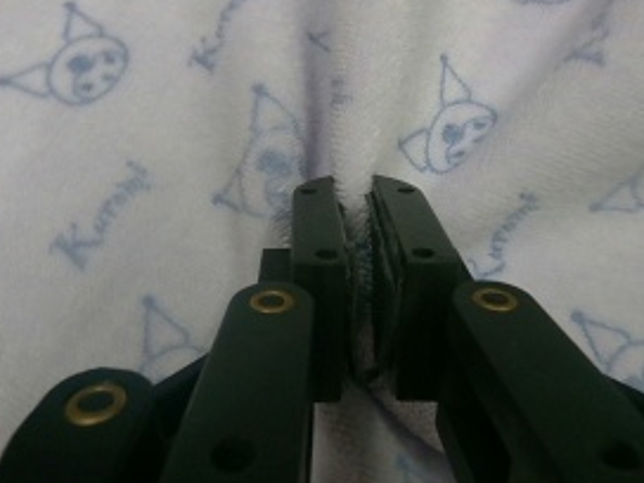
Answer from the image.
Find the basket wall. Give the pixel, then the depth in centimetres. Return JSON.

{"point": null, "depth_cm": null}

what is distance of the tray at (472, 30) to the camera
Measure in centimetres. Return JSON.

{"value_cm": null}

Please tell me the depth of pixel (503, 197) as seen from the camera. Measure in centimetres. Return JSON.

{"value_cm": 11.8}

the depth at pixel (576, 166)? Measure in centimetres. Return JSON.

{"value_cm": 12.2}

